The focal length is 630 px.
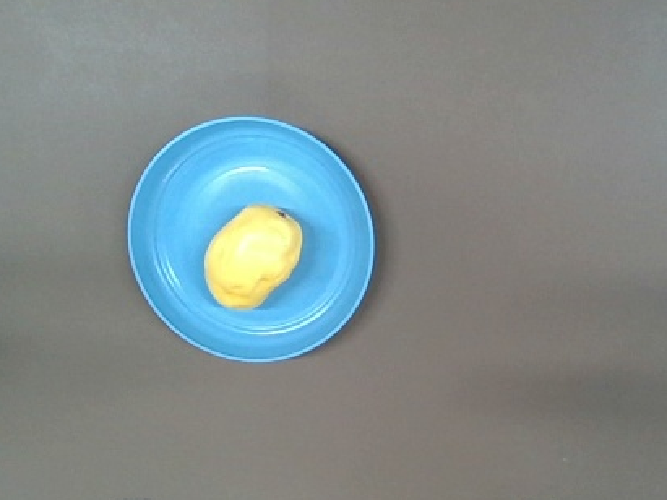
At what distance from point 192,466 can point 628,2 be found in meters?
0.539

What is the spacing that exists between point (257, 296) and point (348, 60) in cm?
19.9

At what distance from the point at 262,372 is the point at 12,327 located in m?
0.228

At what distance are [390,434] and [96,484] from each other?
283mm

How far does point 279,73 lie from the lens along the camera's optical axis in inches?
20.28

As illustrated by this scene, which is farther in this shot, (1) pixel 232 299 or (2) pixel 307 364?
(2) pixel 307 364

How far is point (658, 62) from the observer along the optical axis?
476 mm

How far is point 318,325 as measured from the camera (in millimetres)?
526

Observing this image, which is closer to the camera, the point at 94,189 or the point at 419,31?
the point at 419,31

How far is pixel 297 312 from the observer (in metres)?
0.531

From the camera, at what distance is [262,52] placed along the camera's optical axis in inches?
20.24

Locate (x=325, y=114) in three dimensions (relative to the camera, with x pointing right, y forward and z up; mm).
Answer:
(-6, 515, 108)

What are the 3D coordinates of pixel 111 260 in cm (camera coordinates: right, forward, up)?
(-19.1, 55.8, -1.0)

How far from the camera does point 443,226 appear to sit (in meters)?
0.517

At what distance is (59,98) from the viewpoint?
21.31 inches

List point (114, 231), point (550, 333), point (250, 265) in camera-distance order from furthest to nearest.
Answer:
point (114, 231) > point (550, 333) > point (250, 265)

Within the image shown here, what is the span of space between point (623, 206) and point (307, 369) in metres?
0.299

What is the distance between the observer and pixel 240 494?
57.9cm

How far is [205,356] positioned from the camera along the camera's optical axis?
1.842 feet

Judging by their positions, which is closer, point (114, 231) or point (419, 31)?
point (419, 31)

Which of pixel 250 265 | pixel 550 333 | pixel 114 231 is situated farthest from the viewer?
pixel 114 231

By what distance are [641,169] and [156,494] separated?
1.697 ft

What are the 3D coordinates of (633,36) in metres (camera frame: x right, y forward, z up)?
(0.232, 0.476, 0.165)
